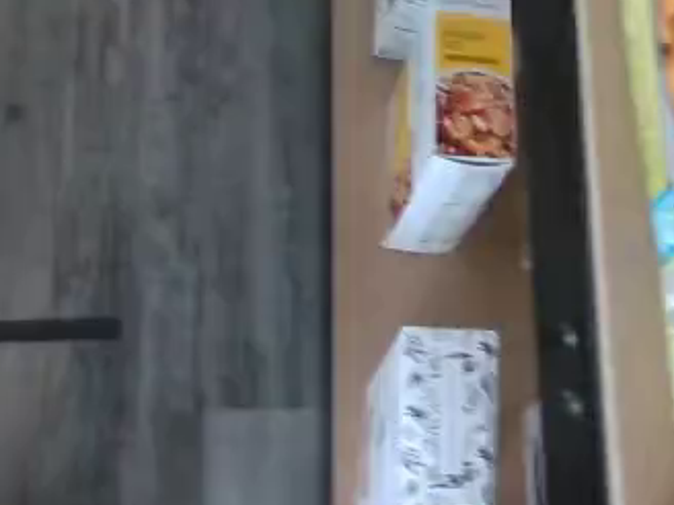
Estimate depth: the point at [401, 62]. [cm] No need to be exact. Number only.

108

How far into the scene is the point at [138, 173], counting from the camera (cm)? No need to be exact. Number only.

110

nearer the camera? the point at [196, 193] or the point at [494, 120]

point at [494, 120]

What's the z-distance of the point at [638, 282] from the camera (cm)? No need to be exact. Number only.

34

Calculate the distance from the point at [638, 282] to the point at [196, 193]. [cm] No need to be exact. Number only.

79

